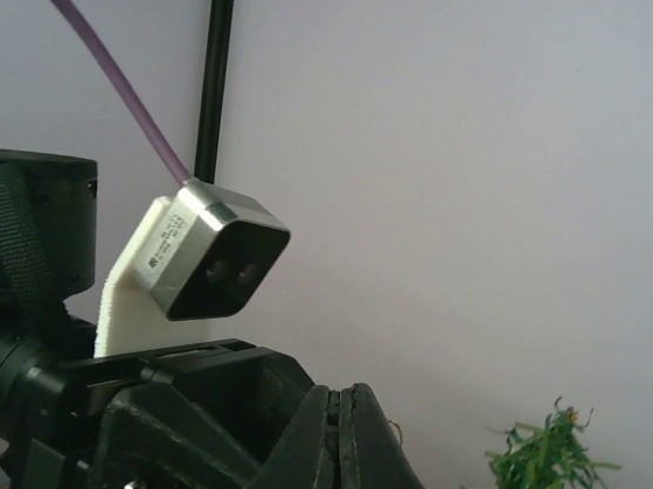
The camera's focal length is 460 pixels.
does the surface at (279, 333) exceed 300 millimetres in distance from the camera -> yes
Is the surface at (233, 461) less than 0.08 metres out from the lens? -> no
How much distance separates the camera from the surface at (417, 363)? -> approx. 58 centimetres
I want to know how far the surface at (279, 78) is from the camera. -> approx. 73 centimetres
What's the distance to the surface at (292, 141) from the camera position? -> approx. 72 centimetres
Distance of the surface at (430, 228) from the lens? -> approx. 56 centimetres
